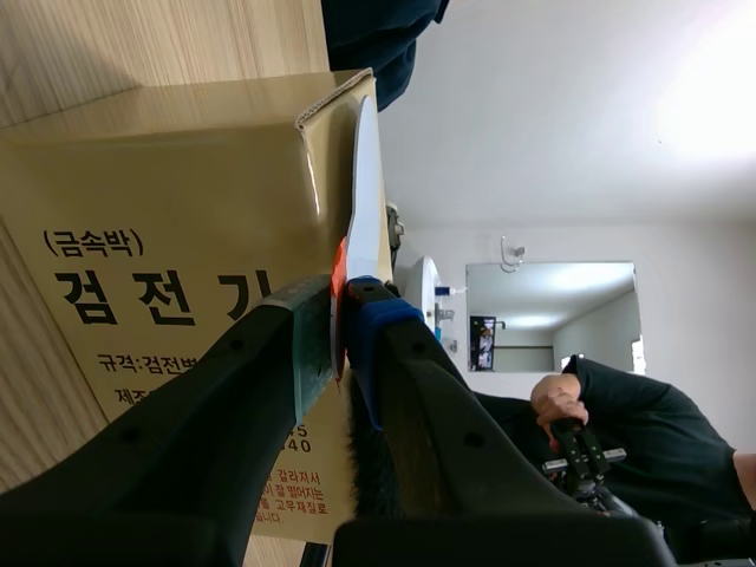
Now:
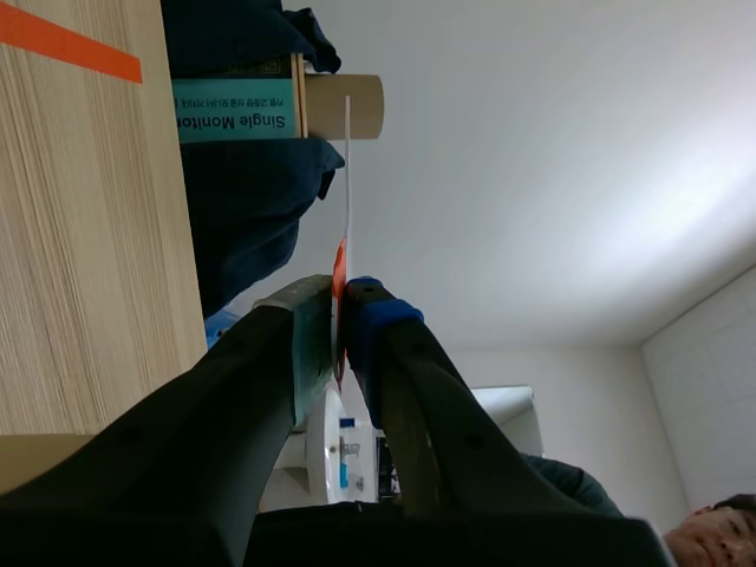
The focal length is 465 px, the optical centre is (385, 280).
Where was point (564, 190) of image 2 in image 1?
[703, 24]
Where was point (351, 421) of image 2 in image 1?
[446, 289]
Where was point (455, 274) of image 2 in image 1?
[561, 136]
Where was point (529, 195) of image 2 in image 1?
[658, 33]
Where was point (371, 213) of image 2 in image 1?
[475, 65]
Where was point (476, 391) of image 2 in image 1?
[573, 266]
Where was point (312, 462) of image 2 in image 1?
hidden
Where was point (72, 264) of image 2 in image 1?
[254, 25]
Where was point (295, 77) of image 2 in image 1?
out of view
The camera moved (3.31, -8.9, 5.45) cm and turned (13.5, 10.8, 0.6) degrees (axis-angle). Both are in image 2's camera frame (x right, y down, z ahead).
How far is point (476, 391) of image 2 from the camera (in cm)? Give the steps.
Same point in image 1: (573, 266)
Lens distortion: small
Corrected for the turn = (573, 266) rotated by (-13.5, -10.8, -0.6) degrees = (480, 373)
Parallax in y = 373 - 391 = -18 px
Pixels from centre = 373 - 280 = 93 px
Depth = (focal length · move down - pixels from centre · move ahead) / parallax = (465 · (-8.9) - 93 · 5.45) / (-18) = (-4138.5 - 506.85) / (-18) = -4645.35 / (-18) = 258.1 cm
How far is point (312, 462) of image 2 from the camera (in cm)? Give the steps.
Same point in image 1: hidden, so can't triangulate
Depth by eye ≈ 212.3 cm
